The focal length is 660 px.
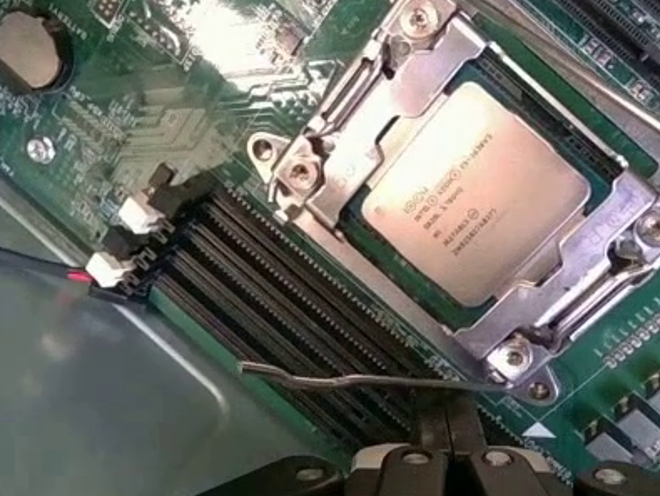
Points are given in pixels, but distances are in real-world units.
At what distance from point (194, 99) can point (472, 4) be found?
3.00 inches

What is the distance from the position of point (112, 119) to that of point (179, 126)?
2.1 centimetres

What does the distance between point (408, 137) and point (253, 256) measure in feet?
0.189

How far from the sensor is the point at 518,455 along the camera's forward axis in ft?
0.381

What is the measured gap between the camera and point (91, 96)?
0.186m

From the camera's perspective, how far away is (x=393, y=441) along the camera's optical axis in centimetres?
18.6

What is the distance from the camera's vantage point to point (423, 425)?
13.6 centimetres

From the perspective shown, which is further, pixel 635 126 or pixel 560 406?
pixel 560 406

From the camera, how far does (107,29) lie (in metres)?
0.177

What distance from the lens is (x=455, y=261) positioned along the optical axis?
157 millimetres

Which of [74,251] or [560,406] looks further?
[74,251]

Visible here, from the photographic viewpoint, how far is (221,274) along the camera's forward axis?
188 millimetres

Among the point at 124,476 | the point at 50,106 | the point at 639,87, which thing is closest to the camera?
the point at 639,87

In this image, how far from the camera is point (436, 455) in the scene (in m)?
0.118

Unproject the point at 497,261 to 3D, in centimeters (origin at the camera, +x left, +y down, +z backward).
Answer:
(-4.0, 0.3, -15.3)

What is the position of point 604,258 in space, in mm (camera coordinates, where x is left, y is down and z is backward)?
(-62, 2, -145)

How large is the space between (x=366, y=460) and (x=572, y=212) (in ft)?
0.232
